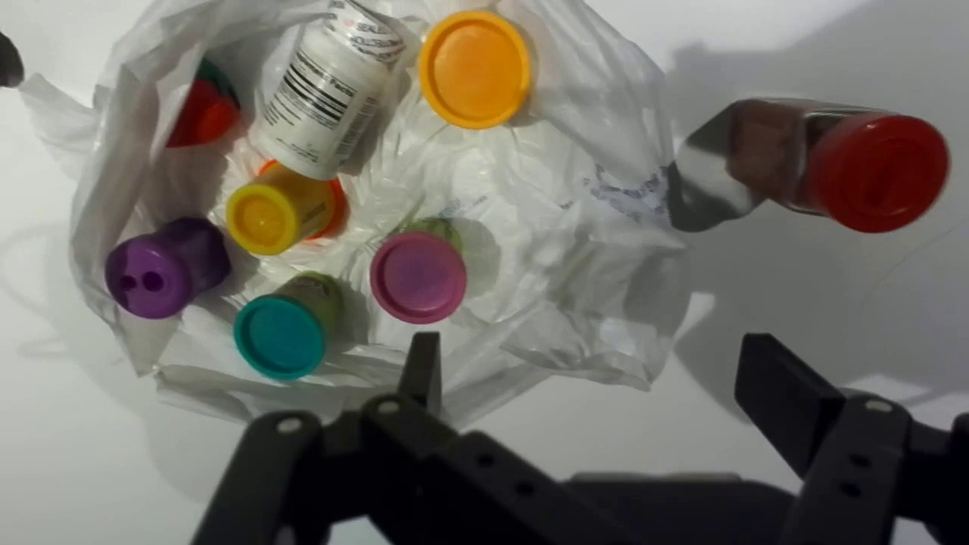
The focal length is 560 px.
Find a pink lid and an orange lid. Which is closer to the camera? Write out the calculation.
Pink lid: at (418, 278), depth ≈ 29.3 cm
Orange lid: at (475, 69), depth ≈ 25.2 cm
Depths: 25.2 < 29.3
Closer: orange lid
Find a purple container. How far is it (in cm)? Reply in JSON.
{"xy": [163, 268], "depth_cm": 29.0}
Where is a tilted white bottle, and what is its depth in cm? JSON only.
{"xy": [325, 99], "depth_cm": 26.6}
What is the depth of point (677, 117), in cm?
30.4
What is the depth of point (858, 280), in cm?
33.2
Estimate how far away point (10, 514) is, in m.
0.448
